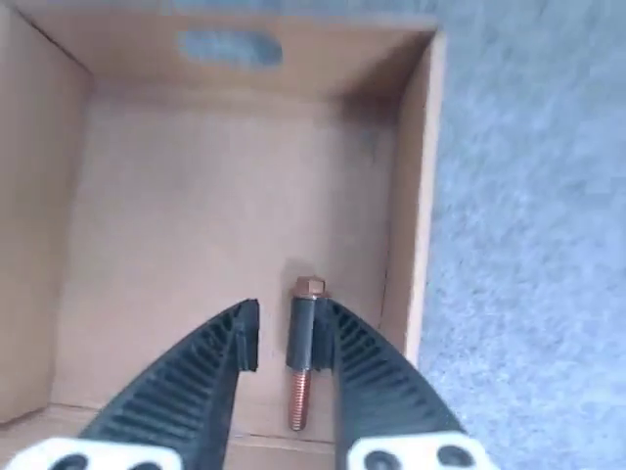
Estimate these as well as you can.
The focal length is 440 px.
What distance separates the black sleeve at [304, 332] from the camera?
8.6 in

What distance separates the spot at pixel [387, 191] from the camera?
9.8 in

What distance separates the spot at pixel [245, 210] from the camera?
10.0 in

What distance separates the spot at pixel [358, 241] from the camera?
9.7 in

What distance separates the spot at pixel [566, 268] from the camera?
9.3 in

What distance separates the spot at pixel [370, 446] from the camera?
3.0 in

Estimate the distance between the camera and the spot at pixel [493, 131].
9.7 in

